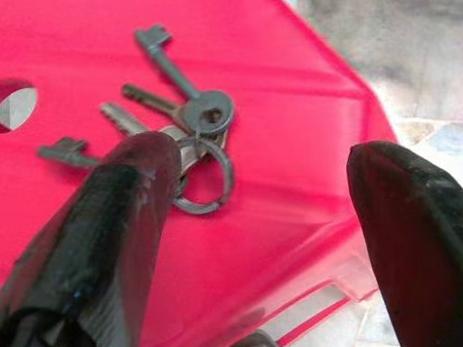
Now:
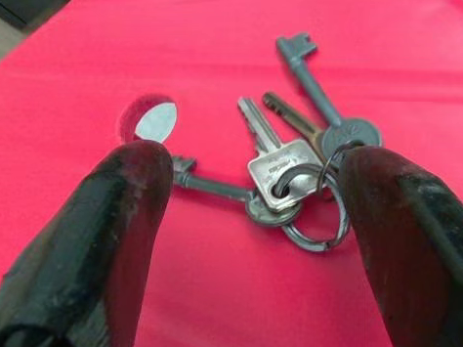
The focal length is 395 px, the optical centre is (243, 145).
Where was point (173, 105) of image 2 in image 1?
[34, 89]
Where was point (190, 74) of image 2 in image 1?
[52, 60]
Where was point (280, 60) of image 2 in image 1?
[139, 48]
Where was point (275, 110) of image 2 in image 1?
[135, 98]
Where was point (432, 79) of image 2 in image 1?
[263, 72]
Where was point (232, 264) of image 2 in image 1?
hidden
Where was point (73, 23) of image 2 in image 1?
out of view
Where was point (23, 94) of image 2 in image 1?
out of view
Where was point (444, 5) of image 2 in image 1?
[277, 12]
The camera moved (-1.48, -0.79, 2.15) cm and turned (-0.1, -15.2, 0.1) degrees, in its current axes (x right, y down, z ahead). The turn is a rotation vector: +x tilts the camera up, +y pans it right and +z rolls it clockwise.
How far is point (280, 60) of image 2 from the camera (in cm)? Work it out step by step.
In image 1: (139, 48)
Lens distortion: small
Without the rotation = (139, 48) rotated by (0.1, 15.2, -0.1) degrees = (246, 51)
Disparity in x = 246 - 280 = -34 px
Pixels from centre = 246 - 243 = 3 px
Depth = (focal length * move right - pixels from centre * move ahead) / disparity = (395 * (-1.48) - 3 * 2.15) / (-34) = (-584.6 - 6.45) / (-34) = -591.05 / (-34) = 17.4 cm
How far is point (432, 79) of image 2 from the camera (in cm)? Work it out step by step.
In image 1: (263, 72)
Lens distortion: small
Without the rotation = (263, 72) rotated by (0.1, 15.2, -0.1) degrees = (372, 67)
Disparity in x = 372 - 432 = -60 px
Pixels from centre = 372 - 243 = 129 px
Depth = (focal length * move right - pixels from centre * move ahead) / disparity = (395 * (-1.48) - 129 * 2.15) / (-60) = (-584.6 - 277.35) / (-60) = -861.95 / (-60) = 14.4 cm
